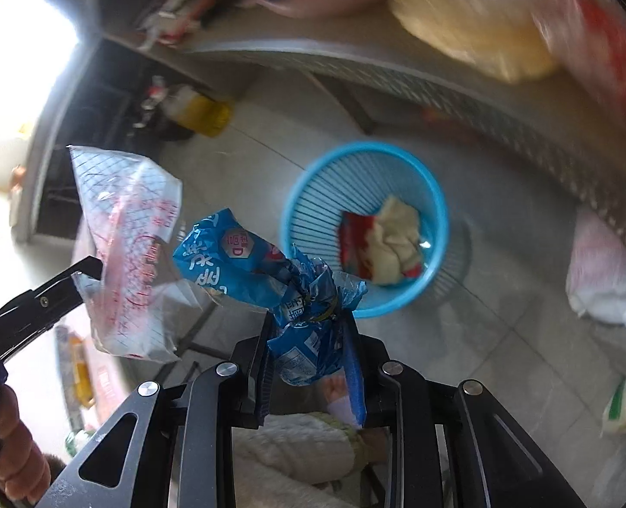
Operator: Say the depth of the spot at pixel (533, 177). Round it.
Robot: 36 centimeters
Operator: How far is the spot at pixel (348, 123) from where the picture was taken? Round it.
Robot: 60 centimeters
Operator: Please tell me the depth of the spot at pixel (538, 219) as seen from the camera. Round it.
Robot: 35 centimeters
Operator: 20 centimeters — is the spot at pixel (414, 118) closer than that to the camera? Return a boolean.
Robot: false
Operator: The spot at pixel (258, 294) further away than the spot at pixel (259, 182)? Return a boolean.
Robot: false
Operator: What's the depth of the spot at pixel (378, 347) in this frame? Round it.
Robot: 9 centimeters
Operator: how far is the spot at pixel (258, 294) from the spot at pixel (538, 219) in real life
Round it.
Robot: 51 centimeters
